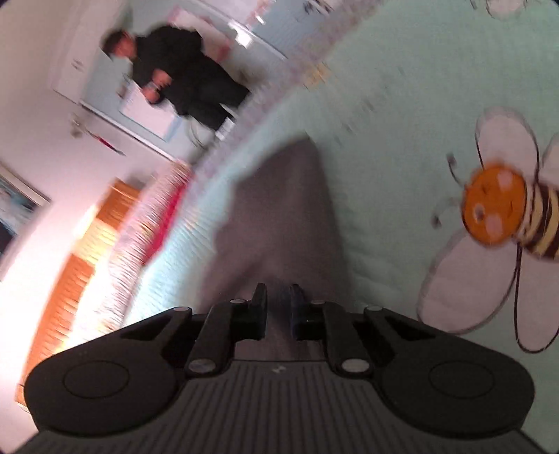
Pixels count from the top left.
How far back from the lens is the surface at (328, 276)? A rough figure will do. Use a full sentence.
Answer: In this image, the depth of the surface at (328, 276) is roughly 17 cm.
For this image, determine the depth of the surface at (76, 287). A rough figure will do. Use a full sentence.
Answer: The estimated depth of the surface at (76, 287) from the camera is 110 cm.
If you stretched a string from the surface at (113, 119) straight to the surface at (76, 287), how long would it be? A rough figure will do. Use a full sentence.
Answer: Measured point to point, the surface at (113, 119) and the surface at (76, 287) are 176 cm apart.
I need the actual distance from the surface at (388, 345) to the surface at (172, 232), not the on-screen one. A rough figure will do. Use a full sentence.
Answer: The estimated distance from the surface at (172, 232) to the surface at (388, 345) is 115 cm.
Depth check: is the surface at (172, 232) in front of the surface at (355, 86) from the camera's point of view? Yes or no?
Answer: no
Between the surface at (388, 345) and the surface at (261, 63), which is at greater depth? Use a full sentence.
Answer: Of the surface at (388, 345) and the surface at (261, 63), the more remote from the camera is the surface at (261, 63).
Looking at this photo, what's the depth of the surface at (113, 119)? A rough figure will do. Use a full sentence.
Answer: The surface at (113, 119) sits 202 cm from the camera.
